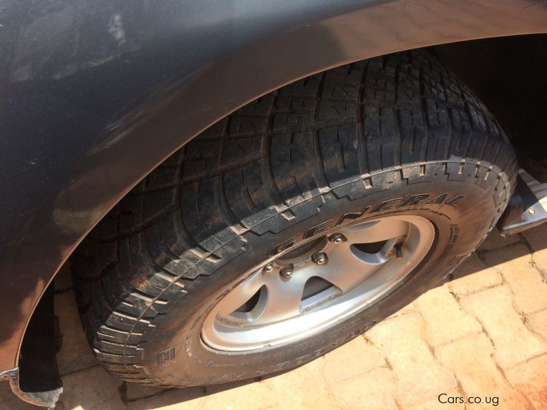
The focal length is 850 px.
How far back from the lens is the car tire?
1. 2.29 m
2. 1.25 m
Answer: 2. 1.25 m
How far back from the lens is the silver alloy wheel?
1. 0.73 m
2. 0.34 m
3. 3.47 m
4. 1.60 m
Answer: 4. 1.60 m
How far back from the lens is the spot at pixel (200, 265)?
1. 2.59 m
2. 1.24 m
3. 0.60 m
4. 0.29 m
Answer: 2. 1.24 m
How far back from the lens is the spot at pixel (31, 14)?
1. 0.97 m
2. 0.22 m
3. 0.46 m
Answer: 1. 0.97 m
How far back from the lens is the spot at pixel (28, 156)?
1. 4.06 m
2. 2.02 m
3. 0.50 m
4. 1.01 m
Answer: 4. 1.01 m
